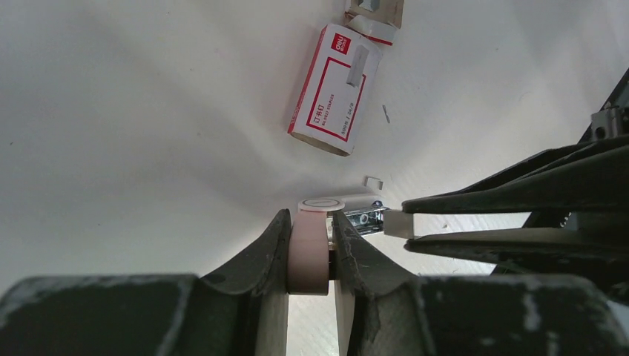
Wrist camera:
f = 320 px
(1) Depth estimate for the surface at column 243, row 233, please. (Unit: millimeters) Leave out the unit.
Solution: 175
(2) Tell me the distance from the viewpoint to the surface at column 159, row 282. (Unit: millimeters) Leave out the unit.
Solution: 34
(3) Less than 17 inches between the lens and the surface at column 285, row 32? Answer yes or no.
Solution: yes
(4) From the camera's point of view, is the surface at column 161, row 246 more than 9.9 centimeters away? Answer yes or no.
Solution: yes
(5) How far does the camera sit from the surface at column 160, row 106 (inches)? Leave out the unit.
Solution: 6.1
